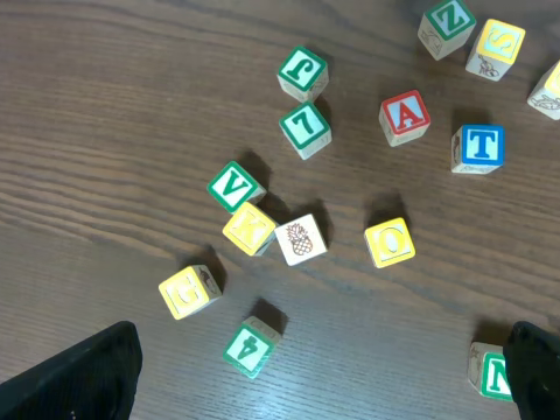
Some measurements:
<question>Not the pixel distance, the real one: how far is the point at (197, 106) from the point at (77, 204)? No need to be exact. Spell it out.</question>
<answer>five inches</answer>
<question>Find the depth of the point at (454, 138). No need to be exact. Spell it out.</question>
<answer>eleven inches</answer>
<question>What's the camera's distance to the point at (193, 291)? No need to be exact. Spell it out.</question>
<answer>eleven inches</answer>
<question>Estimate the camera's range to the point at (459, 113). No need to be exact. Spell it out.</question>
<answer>twelve inches</answer>
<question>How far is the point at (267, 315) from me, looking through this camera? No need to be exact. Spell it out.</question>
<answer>twelve inches</answer>
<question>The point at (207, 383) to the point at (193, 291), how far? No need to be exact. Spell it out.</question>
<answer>three inches</answer>
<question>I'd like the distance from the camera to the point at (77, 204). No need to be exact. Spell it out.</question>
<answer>fourteen inches</answer>
